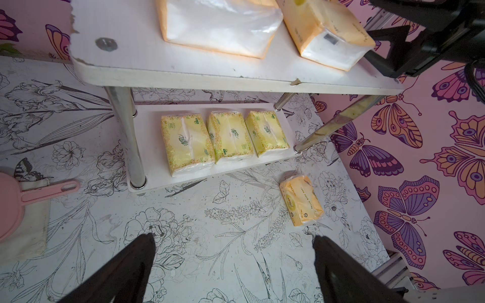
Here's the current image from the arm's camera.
the pink handle depth value ... 312 millimetres
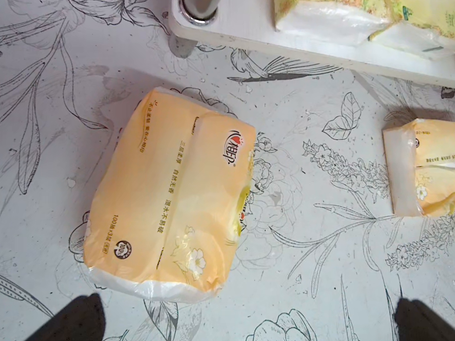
the pale yellow tissue pack seen at [173, 189] depth value ... 224 millimetres
